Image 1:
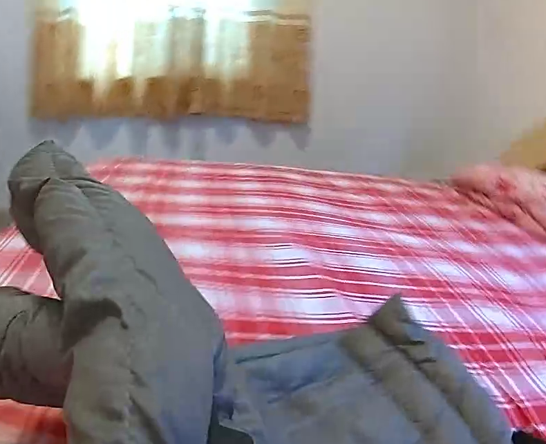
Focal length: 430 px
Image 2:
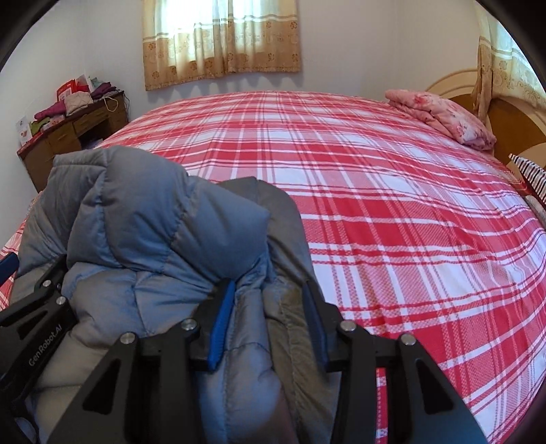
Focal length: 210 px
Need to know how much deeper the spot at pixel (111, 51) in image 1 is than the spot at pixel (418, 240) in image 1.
1.06m
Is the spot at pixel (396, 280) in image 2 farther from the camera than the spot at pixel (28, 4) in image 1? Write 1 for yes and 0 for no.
0
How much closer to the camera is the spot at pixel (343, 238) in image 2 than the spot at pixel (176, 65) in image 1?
1.86m
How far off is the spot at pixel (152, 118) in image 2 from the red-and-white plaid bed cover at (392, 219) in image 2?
0.90m
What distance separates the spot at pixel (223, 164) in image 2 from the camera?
0.30m
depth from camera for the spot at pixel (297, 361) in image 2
0.08m
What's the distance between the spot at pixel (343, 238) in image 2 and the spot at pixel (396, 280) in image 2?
0.07m
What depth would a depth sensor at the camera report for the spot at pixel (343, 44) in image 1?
2.19m
